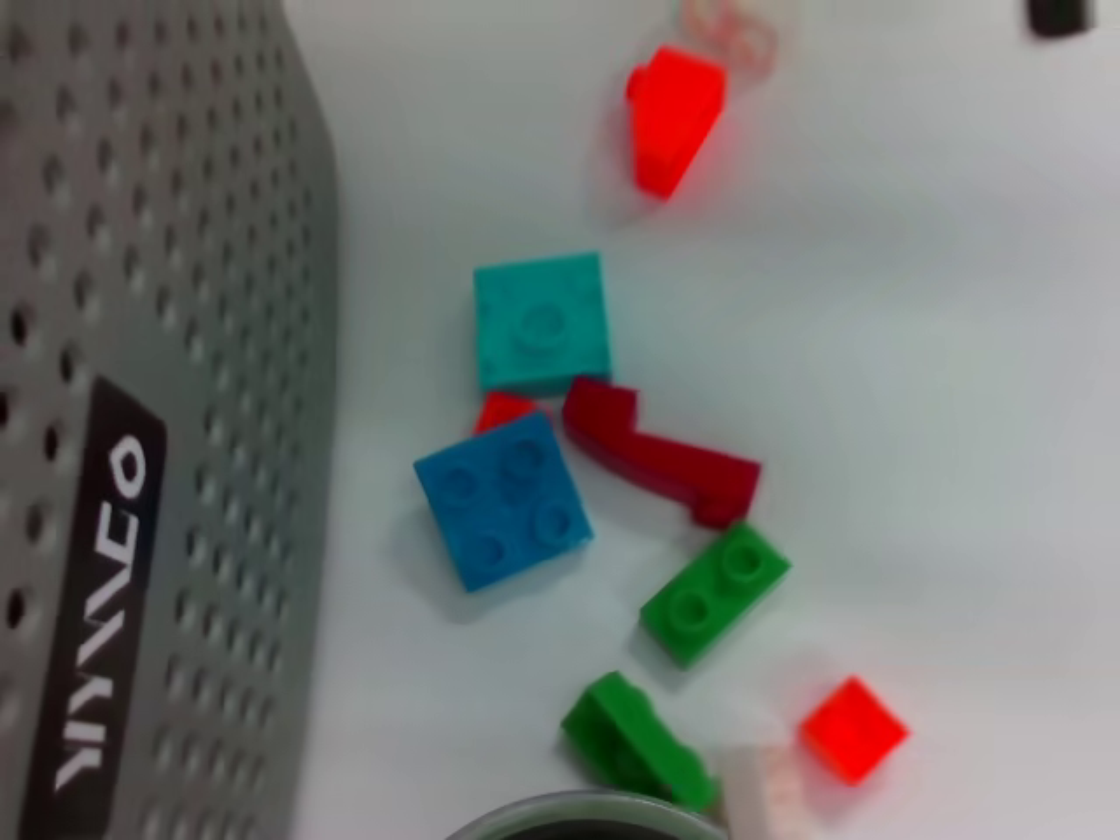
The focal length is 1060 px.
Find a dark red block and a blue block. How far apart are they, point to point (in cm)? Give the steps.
Dark red block: at (713, 482), depth ≈ 23.0 cm
Blue block: at (503, 499), depth ≈ 22.9 cm
Offset across the image ≈ 4.6 cm
Depth offset = 23.0 − 22.9 = 0.1 cm
Straight-line distance = √(offset across the image² + depth offset²) = √(4.6² + 0.1²) = 4.6 cm
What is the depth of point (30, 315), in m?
0.123
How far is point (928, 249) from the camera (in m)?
0.260
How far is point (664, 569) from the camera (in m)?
0.237
